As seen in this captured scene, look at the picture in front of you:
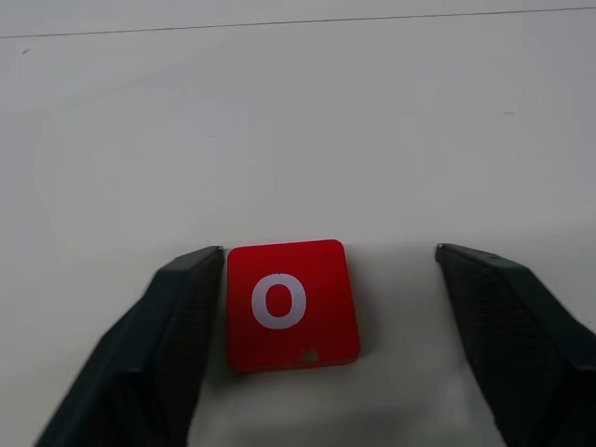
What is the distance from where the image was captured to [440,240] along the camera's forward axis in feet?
0.350

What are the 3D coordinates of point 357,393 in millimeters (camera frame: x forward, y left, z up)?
(88, -15, -41)

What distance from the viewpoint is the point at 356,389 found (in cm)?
8.9

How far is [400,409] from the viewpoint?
0.282ft

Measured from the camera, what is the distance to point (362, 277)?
10.3cm

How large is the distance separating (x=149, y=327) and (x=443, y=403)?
6.9cm

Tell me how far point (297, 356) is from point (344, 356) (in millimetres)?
11

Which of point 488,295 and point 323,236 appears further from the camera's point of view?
point 323,236

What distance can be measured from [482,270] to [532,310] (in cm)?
1.5

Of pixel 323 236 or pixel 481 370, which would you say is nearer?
pixel 481 370

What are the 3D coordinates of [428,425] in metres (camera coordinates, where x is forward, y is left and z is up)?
(0.084, -0.031, -0.046)

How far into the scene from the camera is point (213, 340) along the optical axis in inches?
3.76

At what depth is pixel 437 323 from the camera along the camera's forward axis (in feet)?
0.314

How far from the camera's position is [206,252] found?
89 mm

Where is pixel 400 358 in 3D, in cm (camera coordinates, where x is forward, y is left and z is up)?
(9.2, -2.7, -3.4)

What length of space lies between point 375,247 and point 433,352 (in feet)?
0.103

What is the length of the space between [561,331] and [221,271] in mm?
72

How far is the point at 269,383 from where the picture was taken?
9.0cm

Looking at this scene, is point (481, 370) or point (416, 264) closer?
point (481, 370)

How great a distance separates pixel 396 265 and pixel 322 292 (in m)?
0.026

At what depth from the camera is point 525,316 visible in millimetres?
65
